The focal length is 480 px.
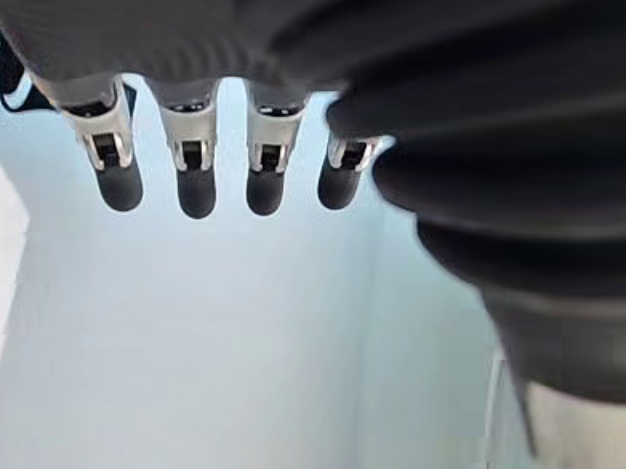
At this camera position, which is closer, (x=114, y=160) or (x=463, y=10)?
(x=463, y=10)

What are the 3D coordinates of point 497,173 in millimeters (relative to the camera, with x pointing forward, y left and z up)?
(70, -26, 9)

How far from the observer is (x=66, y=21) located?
0.071 m

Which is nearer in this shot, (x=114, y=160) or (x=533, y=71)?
(x=533, y=71)

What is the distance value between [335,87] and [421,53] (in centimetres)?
1.6

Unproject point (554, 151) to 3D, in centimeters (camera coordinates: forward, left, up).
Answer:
(6.5, -3.1, 1.1)

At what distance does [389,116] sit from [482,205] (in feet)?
0.061

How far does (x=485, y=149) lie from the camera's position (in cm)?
7.0

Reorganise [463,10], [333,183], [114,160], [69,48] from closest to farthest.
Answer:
[463,10] → [69,48] → [114,160] → [333,183]

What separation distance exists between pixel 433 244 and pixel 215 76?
0.165 feet

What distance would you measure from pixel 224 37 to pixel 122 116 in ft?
0.175

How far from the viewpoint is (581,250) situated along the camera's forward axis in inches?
2.80

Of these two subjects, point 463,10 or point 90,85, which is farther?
point 90,85

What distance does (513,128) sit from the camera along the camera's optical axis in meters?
0.065

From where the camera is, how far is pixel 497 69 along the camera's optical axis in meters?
0.060

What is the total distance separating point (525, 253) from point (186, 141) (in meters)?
0.099

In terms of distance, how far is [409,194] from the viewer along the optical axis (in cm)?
8.1

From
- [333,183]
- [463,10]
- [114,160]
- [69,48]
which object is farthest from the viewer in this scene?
[333,183]

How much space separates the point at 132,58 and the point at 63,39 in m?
0.011

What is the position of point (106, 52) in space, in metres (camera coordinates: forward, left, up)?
(0.078, 0.035, 0.031)

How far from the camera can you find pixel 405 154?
0.259ft

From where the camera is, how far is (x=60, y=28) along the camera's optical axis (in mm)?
72

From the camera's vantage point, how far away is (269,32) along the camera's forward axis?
0.218ft
